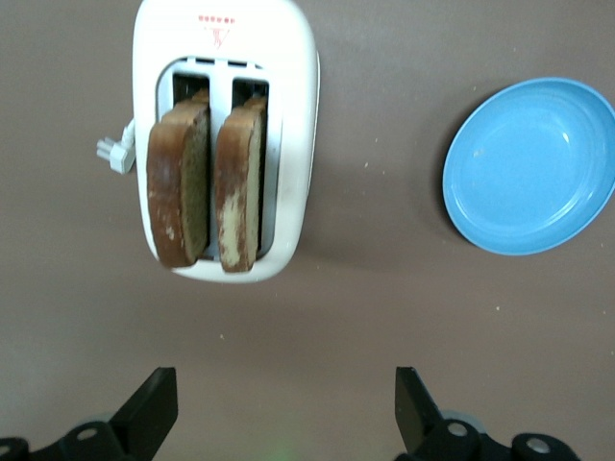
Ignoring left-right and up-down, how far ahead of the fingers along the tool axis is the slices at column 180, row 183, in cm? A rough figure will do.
6
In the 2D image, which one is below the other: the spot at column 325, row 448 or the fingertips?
the spot at column 325, row 448
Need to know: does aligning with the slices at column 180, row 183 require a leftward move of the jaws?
yep
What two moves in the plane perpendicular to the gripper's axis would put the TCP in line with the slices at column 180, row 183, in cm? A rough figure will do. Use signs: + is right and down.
(-7, -9)
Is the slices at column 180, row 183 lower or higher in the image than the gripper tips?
higher
